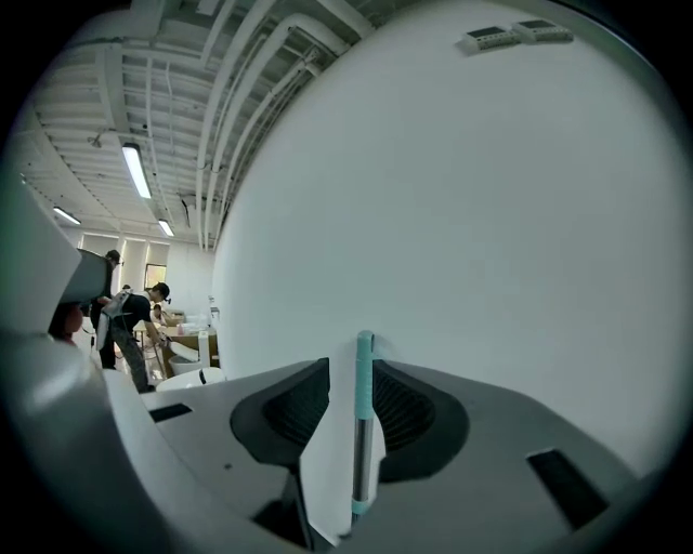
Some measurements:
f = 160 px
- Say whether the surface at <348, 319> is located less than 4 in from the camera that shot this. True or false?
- False
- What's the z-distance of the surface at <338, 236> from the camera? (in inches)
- 9.6 in
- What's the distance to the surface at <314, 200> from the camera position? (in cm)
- 30.8 cm
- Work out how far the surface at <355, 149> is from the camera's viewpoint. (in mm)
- 240 mm
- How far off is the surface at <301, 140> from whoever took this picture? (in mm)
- 430 mm
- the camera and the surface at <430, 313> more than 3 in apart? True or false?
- True
